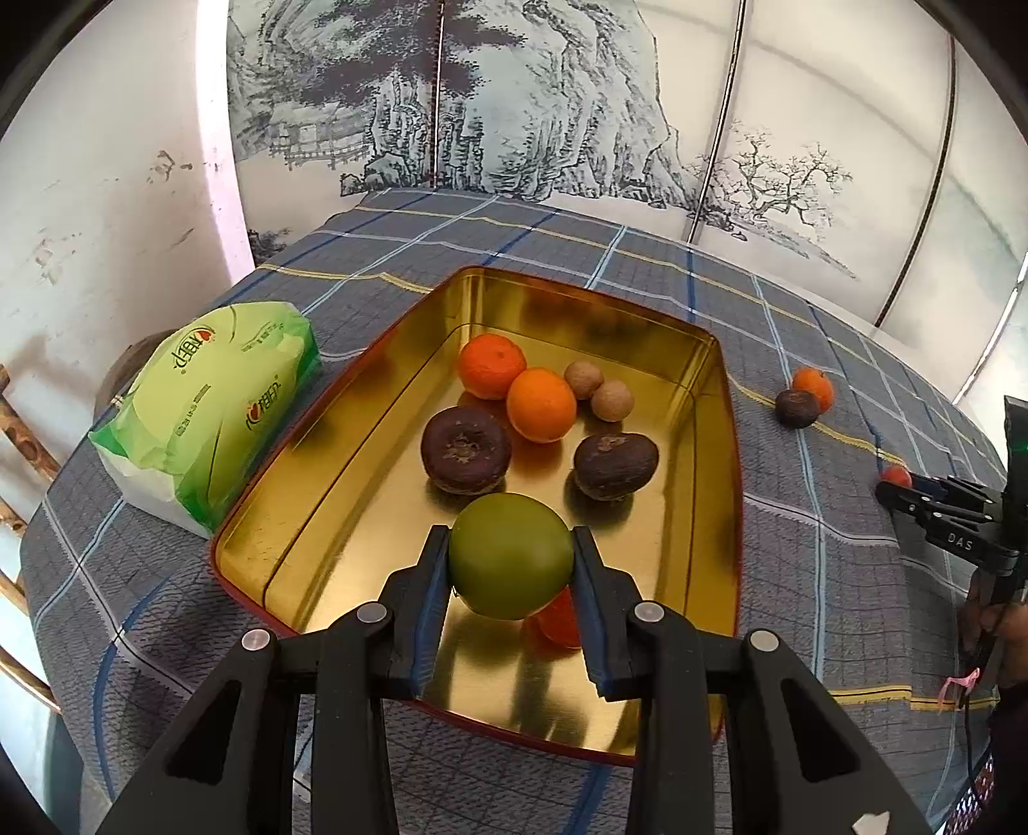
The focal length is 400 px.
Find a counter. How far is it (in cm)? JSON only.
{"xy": [802, 566], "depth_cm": 17.2}
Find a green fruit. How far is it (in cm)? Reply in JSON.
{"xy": [511, 555], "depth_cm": 10.1}
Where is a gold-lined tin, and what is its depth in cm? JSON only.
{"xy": [334, 462], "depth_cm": 17.6}
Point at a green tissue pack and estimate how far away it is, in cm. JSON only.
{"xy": [212, 405], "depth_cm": 14.2}
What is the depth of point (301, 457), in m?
0.148
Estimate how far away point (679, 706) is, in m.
0.050
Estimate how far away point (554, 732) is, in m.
0.119
